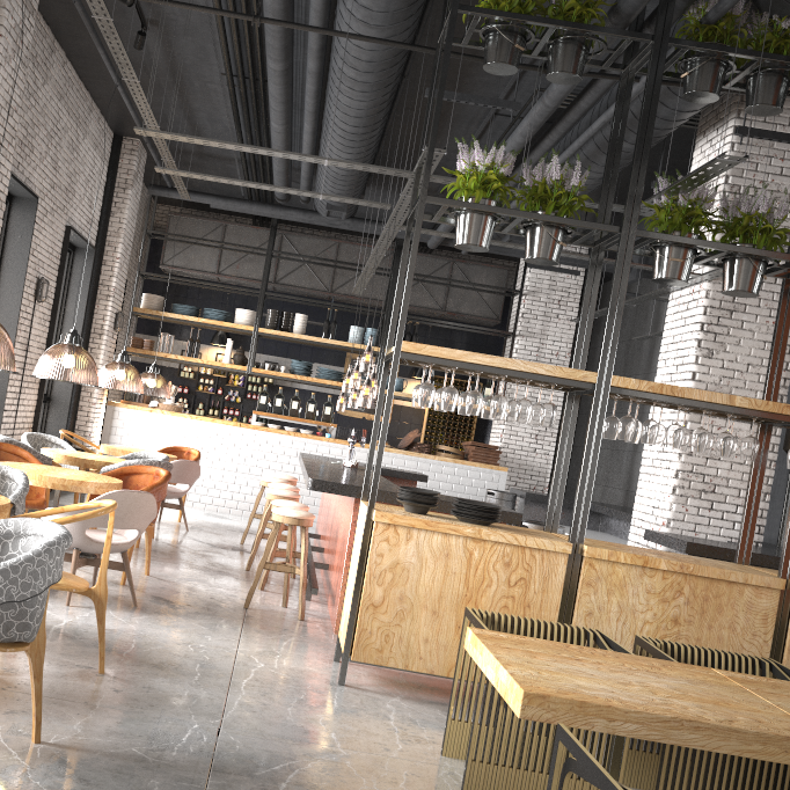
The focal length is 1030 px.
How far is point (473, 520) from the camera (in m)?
6.18
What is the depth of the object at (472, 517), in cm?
620.1
